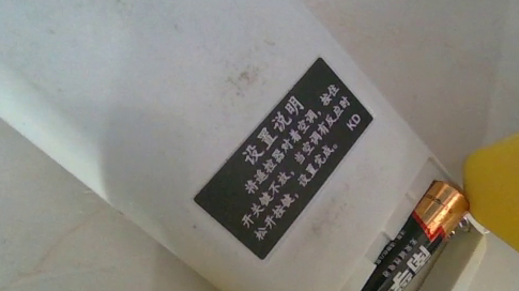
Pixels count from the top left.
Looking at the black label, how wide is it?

about 0.7 inches

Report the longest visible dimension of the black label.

about 1.4 inches

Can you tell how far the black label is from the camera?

about 3.0 inches

